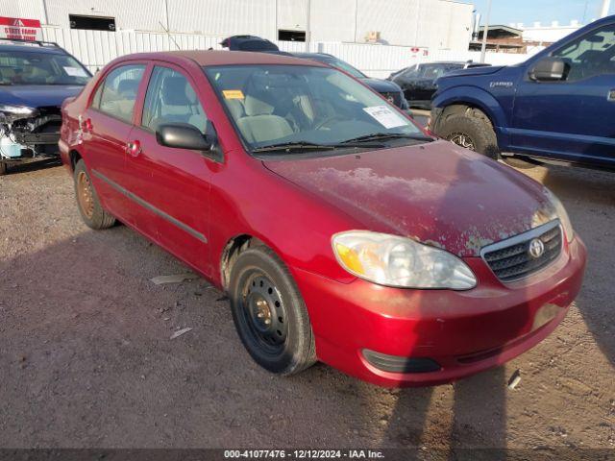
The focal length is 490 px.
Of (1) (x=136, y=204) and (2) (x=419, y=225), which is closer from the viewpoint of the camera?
(2) (x=419, y=225)

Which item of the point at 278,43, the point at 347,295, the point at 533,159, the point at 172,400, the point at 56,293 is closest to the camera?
the point at 347,295

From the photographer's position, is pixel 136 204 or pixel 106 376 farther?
pixel 136 204

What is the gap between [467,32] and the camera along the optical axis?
47.2 m

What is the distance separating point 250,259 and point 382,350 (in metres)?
0.85

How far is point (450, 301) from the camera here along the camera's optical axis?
202 centimetres

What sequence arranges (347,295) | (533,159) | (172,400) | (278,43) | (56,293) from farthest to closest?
(278,43)
(533,159)
(56,293)
(172,400)
(347,295)

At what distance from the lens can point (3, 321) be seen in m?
3.16

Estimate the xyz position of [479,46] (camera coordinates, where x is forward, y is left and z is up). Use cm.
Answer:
(5075, -1777, 1907)

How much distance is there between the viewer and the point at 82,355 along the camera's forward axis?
2.81 metres

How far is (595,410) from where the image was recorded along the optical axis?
7.98 feet

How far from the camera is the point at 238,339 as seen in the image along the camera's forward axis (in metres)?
3.00

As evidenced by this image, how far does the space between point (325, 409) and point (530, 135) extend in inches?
183

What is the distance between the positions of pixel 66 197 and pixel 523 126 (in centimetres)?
550

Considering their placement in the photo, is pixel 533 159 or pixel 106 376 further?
pixel 533 159

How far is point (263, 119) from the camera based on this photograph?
9.75ft

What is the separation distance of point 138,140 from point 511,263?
2.53m

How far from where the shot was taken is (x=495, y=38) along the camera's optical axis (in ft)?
178

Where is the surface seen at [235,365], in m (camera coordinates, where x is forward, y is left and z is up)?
(2.75, 0.40, -0.76)

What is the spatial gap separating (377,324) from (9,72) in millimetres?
7354

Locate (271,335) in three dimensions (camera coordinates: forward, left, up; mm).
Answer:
(2625, 193, -564)

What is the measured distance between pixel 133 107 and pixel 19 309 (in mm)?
1617

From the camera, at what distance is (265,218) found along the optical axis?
2.40 m
